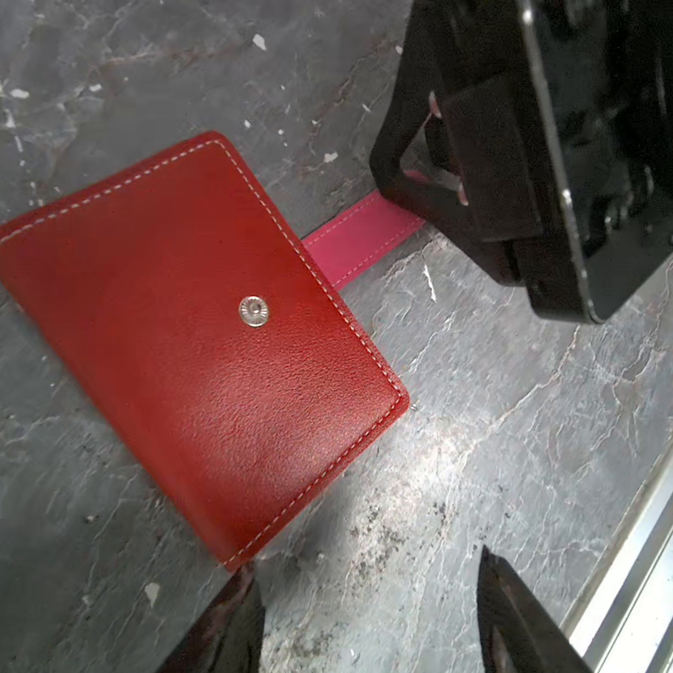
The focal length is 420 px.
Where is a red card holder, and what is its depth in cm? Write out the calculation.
Location: (244, 411)
Opposite edges: (95, 185), (325, 487)
Size in the image = √((325 - 95)² + (487 - 185)²) = 380 px
Actual size ≈ 10.5 cm
Distance = focal length · actual size / size in the image = 420 · 10.5 / 380 = 11.6 cm
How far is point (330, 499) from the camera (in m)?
0.144
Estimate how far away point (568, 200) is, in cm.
7.0
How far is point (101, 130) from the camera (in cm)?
13.7
